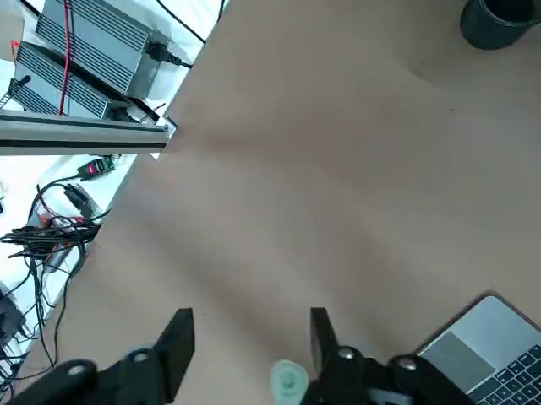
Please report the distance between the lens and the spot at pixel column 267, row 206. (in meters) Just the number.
0.578
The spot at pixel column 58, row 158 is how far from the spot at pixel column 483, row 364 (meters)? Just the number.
0.906
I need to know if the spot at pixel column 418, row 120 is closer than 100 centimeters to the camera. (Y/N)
Y
